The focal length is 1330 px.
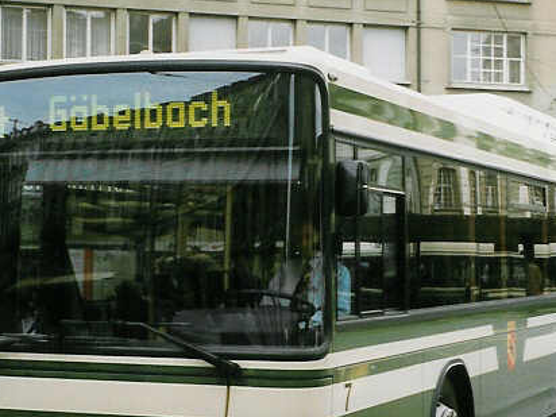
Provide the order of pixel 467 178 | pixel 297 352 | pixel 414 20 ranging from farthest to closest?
pixel 414 20
pixel 467 178
pixel 297 352

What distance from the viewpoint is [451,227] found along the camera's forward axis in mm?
9239

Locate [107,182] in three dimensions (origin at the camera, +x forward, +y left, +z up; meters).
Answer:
(7.17, 0.92, 0.14)

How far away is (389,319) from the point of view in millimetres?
7906

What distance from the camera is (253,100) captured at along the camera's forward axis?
7.05 meters

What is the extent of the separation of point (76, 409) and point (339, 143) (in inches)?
79.1

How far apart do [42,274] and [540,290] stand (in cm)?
577

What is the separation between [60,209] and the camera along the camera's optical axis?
726 cm

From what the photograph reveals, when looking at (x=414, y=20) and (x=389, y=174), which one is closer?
(x=389, y=174)

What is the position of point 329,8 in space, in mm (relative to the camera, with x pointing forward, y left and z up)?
(40113, -1567, 6023)

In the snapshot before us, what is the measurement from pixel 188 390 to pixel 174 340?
0.27 metres

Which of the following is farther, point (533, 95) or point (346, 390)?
point (533, 95)

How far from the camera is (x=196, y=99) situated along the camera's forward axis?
23.3 feet

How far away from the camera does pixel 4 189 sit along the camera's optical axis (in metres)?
7.42

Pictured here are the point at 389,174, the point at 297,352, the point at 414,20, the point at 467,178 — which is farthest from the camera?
the point at 414,20

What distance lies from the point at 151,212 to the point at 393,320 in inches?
70.1

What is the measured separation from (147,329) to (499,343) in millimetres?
4148

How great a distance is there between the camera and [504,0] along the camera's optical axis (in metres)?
41.3

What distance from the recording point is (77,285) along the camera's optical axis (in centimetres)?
719

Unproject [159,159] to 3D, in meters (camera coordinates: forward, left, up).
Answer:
(7.08, 0.63, 0.26)

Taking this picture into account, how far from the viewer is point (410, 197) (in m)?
8.45

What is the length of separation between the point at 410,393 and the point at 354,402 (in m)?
1.07
